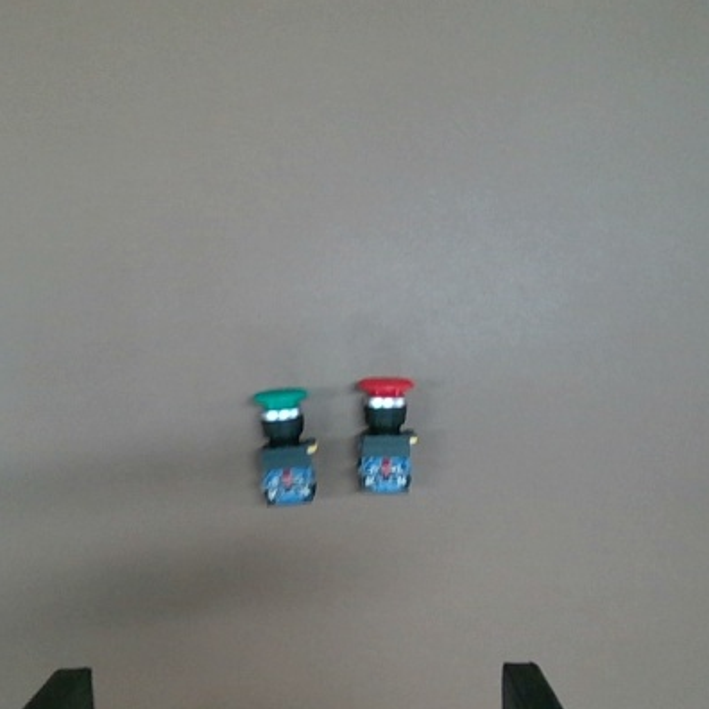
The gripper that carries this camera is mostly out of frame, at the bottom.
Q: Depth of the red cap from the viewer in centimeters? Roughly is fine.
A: 47 cm
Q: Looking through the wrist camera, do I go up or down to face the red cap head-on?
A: up
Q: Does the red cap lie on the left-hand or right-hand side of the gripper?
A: right
